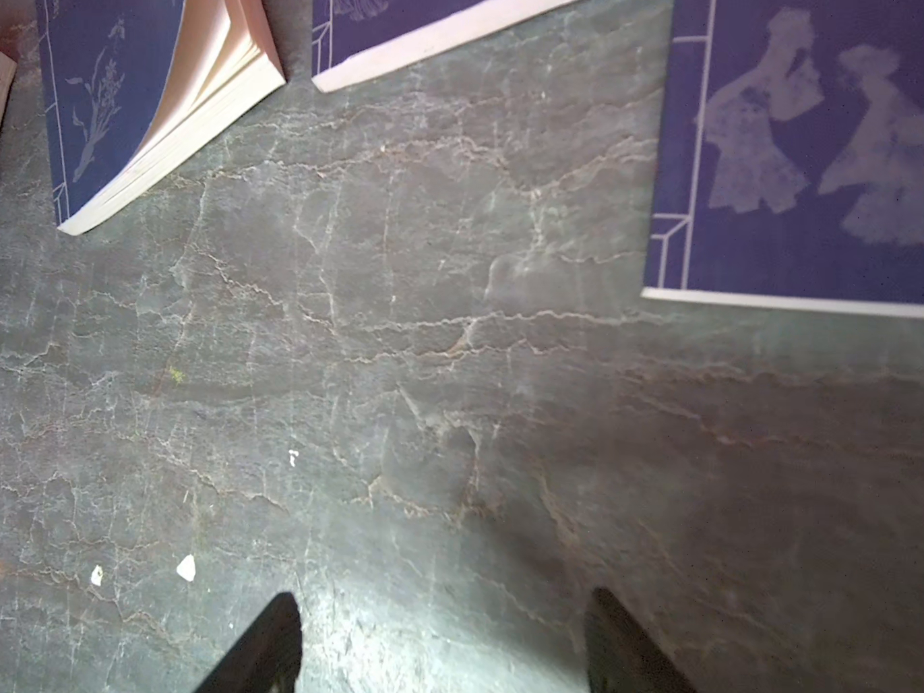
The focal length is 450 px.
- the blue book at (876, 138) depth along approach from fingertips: 0.058 m.
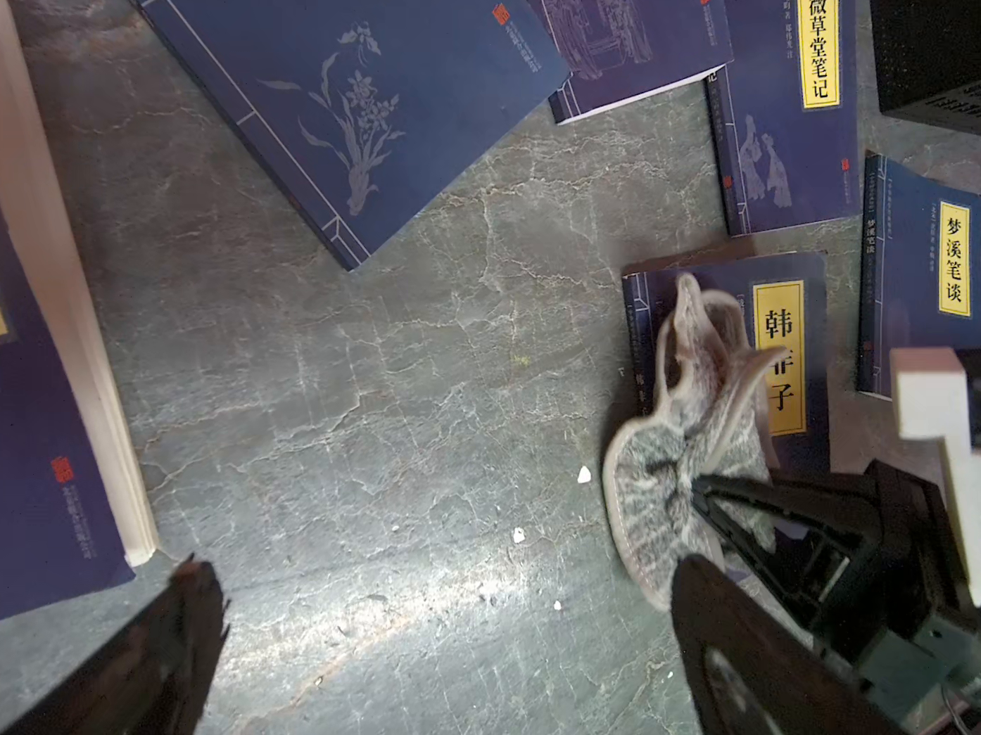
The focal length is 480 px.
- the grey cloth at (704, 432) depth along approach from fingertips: 0.132 m.
